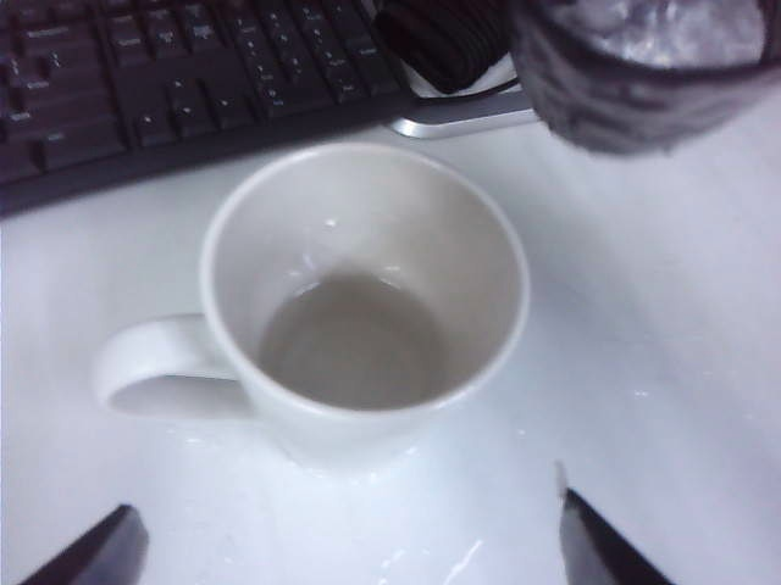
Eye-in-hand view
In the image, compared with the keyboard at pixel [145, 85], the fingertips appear lower.
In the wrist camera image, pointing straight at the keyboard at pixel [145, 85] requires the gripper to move up.
